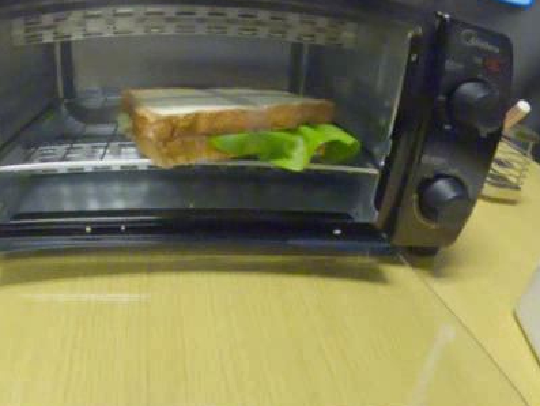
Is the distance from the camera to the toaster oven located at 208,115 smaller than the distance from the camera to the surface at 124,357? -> No.
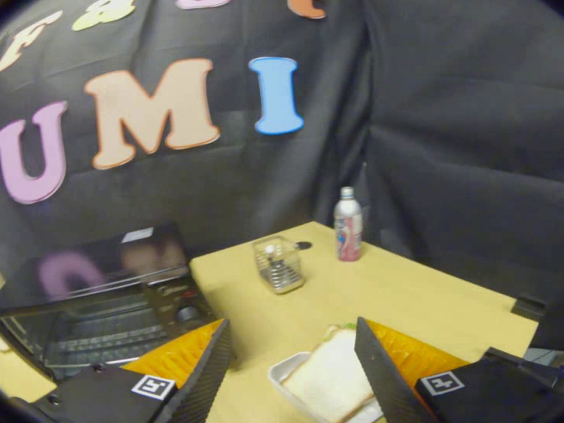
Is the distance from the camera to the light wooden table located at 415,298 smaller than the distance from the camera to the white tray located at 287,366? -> No.
